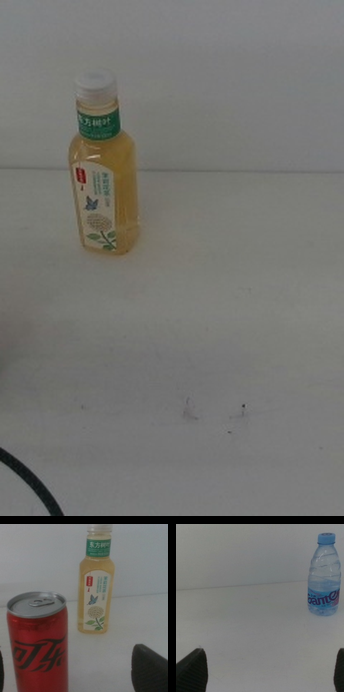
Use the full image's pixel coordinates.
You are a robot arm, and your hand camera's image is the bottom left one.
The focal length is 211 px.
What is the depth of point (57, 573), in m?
0.517
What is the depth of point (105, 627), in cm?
40.9
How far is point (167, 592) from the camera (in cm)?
59.7
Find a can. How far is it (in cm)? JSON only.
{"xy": [38, 640], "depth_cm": 17.4}
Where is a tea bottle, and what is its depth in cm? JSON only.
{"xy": [96, 582], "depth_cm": 34.8}
